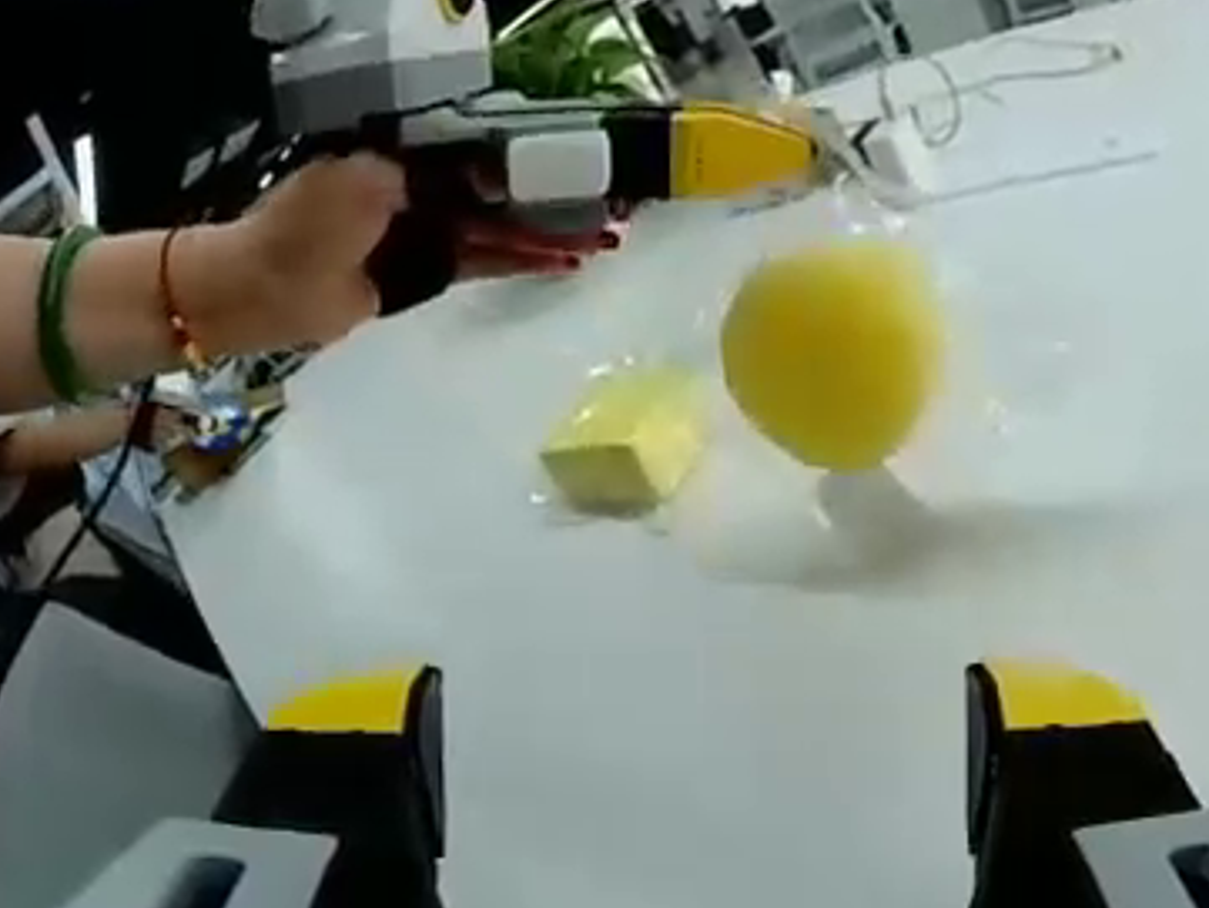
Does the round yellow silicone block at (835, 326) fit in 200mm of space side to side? yes
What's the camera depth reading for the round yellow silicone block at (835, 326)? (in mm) approximately 237mm
